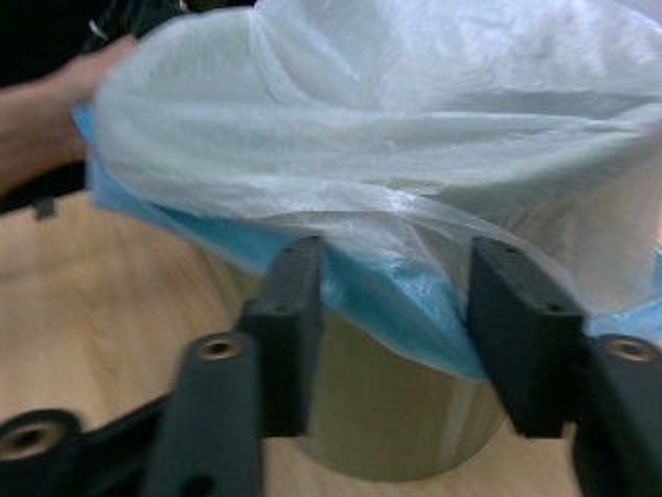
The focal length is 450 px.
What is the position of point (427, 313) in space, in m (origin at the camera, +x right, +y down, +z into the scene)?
(0.021, 0.014, 0.096)

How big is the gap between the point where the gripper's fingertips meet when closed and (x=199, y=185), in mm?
62

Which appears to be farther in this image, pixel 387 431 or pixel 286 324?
pixel 387 431

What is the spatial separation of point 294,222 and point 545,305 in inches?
2.54

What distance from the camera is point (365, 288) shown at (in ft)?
0.351

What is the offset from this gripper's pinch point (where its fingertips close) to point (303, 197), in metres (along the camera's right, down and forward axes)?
(-0.022, -0.019, 0.003)

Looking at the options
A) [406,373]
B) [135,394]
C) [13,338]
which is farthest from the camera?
[13,338]

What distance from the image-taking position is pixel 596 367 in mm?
62

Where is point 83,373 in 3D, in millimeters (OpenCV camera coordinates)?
(-174, 88, 326)

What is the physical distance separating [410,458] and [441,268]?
159 millimetres

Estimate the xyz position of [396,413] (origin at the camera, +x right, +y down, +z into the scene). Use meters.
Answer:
(0.029, 0.073, 0.197)

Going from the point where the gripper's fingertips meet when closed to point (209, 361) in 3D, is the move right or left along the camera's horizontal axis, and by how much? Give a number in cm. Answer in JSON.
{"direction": "left", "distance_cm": 3.3}

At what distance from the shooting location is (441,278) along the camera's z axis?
0.100m

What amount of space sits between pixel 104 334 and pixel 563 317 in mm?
360

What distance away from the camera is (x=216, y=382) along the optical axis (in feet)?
0.202

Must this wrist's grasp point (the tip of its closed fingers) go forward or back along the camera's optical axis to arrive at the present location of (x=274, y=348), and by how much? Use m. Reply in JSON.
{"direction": "back", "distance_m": 0.038}

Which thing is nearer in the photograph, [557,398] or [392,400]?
[557,398]

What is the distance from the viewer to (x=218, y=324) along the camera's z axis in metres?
0.350

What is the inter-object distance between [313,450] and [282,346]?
199 millimetres

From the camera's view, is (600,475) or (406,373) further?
(406,373)

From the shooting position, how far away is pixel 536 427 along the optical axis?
0.074m

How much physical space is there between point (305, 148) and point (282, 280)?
0.078m

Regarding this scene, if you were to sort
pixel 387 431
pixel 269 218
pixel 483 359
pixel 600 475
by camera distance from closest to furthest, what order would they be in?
1. pixel 600 475
2. pixel 483 359
3. pixel 269 218
4. pixel 387 431

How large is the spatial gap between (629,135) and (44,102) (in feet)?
1.185

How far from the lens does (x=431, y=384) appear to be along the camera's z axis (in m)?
0.185

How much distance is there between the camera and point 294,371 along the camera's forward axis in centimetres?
7.4

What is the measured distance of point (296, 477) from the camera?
0.819 feet
